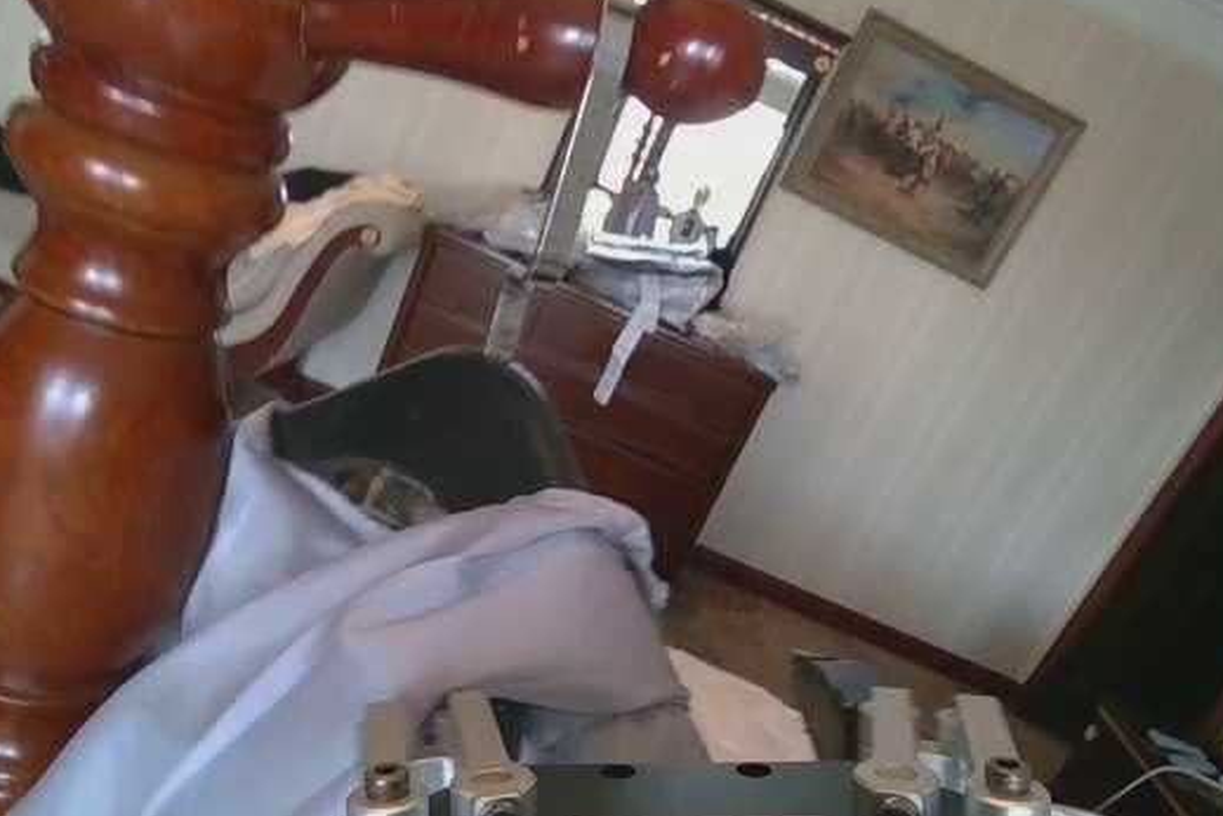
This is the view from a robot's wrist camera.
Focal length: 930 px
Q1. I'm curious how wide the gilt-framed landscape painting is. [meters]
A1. 0.81 metres

